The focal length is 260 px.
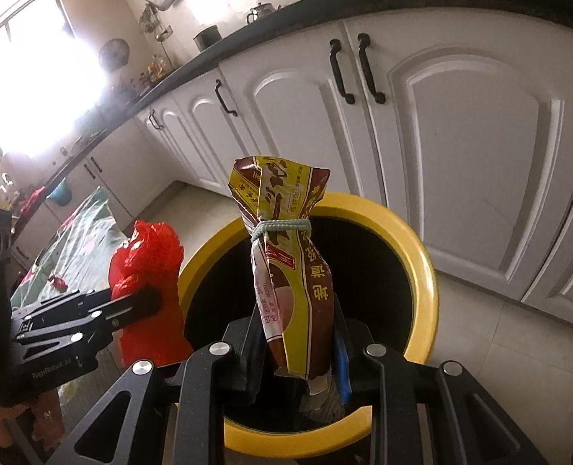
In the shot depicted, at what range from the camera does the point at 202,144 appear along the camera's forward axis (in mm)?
1004

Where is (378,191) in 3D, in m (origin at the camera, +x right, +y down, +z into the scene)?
(0.208, -0.093, 0.551)

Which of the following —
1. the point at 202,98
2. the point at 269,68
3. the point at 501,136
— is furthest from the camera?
the point at 202,98

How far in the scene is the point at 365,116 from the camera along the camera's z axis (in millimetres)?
427

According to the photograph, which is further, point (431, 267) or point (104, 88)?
point (104, 88)

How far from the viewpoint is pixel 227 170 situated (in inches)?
40.73

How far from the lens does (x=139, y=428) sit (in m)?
0.040

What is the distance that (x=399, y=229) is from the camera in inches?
8.54

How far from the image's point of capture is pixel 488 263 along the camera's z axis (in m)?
0.436

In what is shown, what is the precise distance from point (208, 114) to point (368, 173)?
1.918 feet

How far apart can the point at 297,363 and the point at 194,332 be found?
8.70 inches

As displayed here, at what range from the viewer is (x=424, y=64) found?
0.274 metres

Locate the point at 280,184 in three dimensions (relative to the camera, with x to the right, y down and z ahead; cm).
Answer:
(-0.3, -2.4, 12.9)

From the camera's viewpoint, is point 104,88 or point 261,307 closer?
point 261,307

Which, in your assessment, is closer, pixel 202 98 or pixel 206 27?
pixel 202 98

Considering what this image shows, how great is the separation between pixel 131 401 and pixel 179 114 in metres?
1.116

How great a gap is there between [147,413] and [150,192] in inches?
74.02

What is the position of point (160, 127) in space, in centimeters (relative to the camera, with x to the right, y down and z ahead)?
(-68.9, -57.3, 119.2)

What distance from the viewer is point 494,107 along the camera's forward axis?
0.240 metres

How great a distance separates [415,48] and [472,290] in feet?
2.085

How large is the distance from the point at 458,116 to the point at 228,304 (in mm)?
432

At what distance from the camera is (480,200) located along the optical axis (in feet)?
1.192

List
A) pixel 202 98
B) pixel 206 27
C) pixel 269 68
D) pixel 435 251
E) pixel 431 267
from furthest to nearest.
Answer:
pixel 206 27, pixel 202 98, pixel 435 251, pixel 269 68, pixel 431 267
